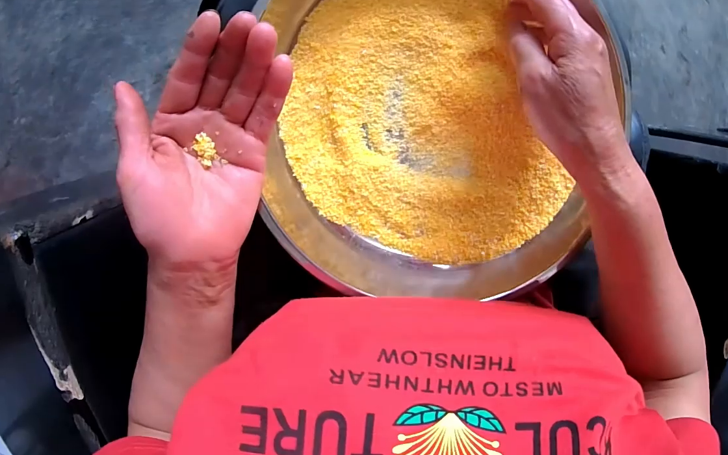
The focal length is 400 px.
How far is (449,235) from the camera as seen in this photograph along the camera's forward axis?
0.311 m

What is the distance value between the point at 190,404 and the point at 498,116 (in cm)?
27.9

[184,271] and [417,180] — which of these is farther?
[417,180]

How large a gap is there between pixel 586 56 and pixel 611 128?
4.1cm

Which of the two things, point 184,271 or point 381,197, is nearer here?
point 184,271

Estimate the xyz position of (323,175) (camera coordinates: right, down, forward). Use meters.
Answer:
(-0.029, -0.038, 0.289)

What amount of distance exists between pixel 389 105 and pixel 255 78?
0.115 meters

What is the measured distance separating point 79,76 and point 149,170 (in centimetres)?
73.2

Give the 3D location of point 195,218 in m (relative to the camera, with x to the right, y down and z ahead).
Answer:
(-0.092, -0.004, 0.204)

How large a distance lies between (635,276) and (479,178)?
142mm

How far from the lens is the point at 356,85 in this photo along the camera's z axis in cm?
27.1

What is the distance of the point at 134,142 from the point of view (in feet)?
0.606

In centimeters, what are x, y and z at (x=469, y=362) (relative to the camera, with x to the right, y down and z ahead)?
(5.7, 7.3, 20.2)

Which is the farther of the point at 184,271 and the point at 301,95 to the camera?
the point at 301,95

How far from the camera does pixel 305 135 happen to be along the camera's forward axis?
0.278m

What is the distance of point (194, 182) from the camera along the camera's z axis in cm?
20.8

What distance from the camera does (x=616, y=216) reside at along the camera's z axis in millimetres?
196

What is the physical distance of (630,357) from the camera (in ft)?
0.756

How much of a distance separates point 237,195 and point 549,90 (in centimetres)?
18.0

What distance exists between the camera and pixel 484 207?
12.06 inches

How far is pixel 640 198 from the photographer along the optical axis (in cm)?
19.1
